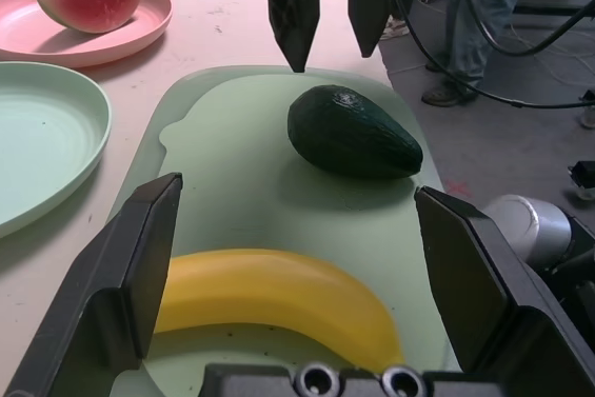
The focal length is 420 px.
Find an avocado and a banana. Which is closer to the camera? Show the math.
Avocado: at (340, 131), depth ~ 26.8 cm
Banana: at (296, 292), depth ~ 20.0 cm
Comparison: 20.0 < 26.8
Answer: banana
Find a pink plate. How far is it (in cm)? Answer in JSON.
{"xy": [13, 25], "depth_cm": 46.4}
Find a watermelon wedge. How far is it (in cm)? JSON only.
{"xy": [94, 2], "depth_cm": 43.3}
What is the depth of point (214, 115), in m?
0.356
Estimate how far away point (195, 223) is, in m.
0.267
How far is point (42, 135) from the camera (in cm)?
32.2
